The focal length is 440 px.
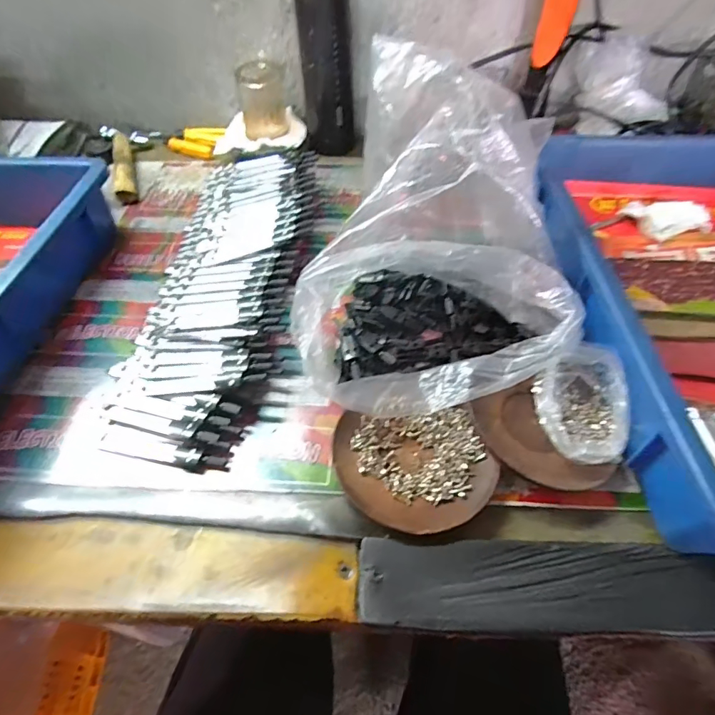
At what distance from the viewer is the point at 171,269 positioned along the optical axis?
46.2 centimetres

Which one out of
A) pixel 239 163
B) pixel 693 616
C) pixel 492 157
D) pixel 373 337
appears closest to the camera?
pixel 693 616

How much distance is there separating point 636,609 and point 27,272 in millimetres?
499

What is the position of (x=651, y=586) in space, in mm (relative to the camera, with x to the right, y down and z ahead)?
(176, 137, 266)

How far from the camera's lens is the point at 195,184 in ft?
1.855

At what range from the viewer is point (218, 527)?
29.9 centimetres

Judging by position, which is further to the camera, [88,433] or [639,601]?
[88,433]

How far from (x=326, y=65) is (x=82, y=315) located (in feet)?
1.311

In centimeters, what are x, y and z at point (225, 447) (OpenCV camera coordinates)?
(-9.8, 6.7, 33.2)

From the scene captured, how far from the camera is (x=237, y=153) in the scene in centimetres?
59.3

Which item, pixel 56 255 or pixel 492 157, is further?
pixel 56 255

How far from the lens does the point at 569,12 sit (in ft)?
1.596

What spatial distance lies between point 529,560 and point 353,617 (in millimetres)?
114

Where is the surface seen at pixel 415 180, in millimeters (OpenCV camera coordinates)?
(46, -140, 353)

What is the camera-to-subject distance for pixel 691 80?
59.0cm

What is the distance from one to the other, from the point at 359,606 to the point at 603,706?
0.774 m

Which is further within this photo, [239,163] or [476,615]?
[239,163]

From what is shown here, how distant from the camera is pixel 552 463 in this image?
309mm

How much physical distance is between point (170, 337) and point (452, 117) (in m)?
0.295

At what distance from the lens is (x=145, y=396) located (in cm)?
35.1

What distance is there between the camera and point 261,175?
0.525 metres

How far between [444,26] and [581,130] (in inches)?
8.77

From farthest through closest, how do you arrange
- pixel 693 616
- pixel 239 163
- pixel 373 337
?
1. pixel 239 163
2. pixel 373 337
3. pixel 693 616
